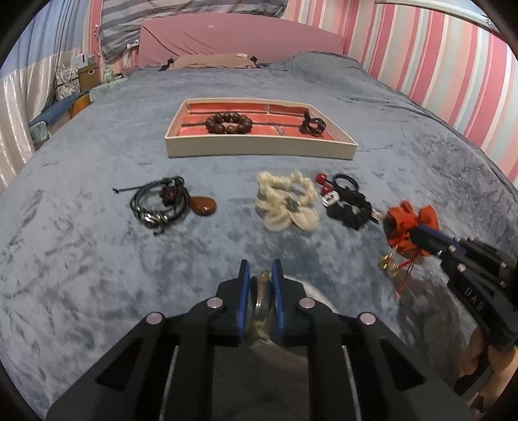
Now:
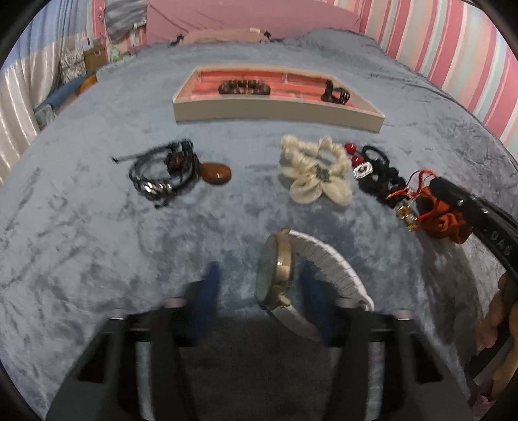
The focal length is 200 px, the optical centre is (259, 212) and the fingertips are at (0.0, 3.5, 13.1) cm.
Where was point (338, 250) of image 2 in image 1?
[304, 268]
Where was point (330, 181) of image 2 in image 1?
[299, 211]
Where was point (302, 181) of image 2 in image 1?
[274, 212]
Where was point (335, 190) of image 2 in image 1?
[302, 218]
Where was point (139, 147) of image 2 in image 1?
[136, 179]
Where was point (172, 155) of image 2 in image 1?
[166, 189]
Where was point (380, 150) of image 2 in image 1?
[351, 177]
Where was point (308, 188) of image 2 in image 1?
[279, 218]
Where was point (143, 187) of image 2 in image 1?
[143, 217]
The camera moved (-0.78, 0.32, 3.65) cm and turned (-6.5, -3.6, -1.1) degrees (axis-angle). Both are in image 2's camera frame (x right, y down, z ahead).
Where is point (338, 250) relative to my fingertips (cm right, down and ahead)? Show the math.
Same point in image 1: (304, 268)
Lens distortion: too large to triangulate
Estimated depth ≈ 13.9 cm
Right of the camera ≈ 5.9 cm
Down from the camera ≈ 2.8 cm
Offset = (right, down, depth) − fingertips = (5.9, 2.8, 13.9) − (0.0, 3.5, 13.1) = (5.9, -0.7, 0.8) cm
Between the fingers? no
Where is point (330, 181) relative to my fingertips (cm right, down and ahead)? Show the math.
Same point in image 1: (299, 211)
Lens distortion: too large to triangulate
Estimated depth ≈ 16.2 cm
Right of the camera ≈ 6.1 cm
Down from the camera ≈ -2.6 cm
Offset = (right, down, depth) − fingertips = (6.1, -2.6, 16.2) − (0.0, 3.5, 13.1) = (6.1, -6.1, 3.1) cm
Between the fingers? no
